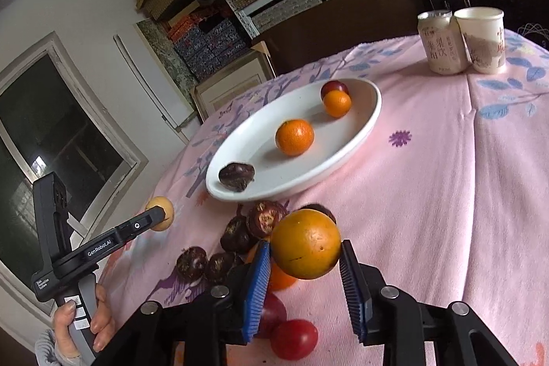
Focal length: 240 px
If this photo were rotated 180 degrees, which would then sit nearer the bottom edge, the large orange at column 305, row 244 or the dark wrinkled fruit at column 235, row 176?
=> The dark wrinkled fruit.
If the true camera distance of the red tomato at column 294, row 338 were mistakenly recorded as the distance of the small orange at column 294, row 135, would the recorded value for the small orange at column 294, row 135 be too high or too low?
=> Too low.
